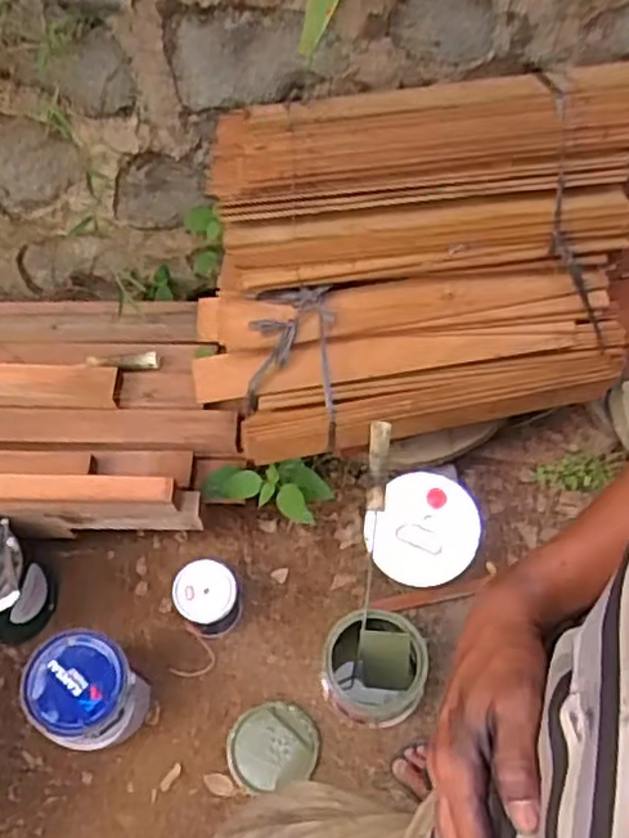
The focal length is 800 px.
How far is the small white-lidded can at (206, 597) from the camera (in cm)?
143.2
